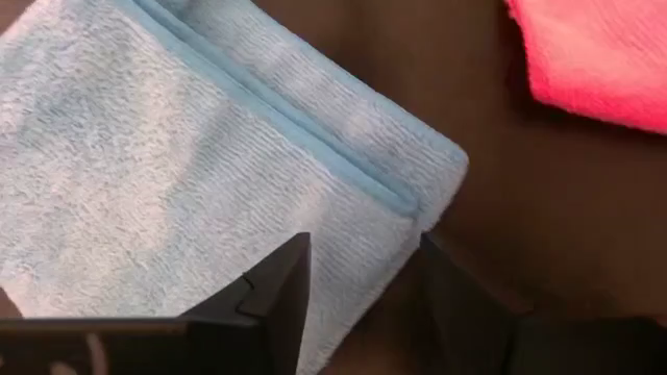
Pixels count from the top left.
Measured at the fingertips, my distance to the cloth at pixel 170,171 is 84 mm.
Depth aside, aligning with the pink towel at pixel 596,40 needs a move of 73 mm to the right and 64 mm up.
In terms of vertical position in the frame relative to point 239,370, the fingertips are further up.
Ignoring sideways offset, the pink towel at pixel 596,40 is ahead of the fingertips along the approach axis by 21 mm.
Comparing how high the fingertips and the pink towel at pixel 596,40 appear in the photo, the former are lower.
